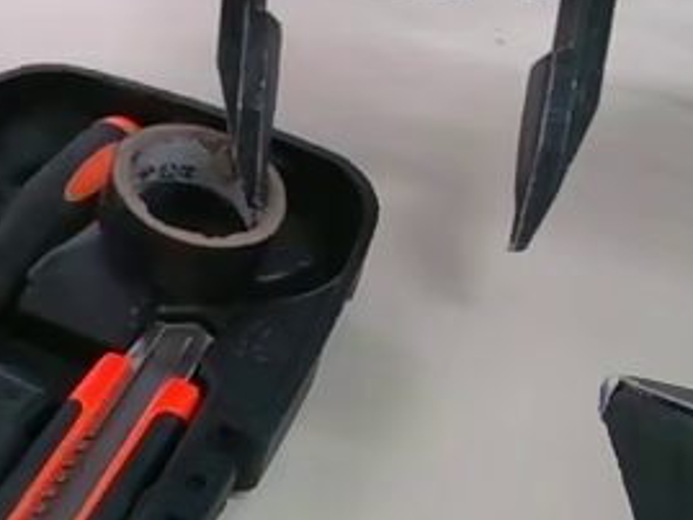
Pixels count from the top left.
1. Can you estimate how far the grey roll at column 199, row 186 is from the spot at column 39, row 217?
~4.7 centimetres
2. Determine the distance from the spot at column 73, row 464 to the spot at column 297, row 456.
6.0 centimetres or so.
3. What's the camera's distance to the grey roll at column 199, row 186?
Depth: 29.3 centimetres.
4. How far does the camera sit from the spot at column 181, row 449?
Close to 23.1 centimetres.
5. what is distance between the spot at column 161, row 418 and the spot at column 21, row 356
Roughly 4.3 centimetres.
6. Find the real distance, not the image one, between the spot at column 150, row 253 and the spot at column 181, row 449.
My estimate is 5.9 centimetres.
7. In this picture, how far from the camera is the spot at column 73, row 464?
Approximately 22.4 centimetres.
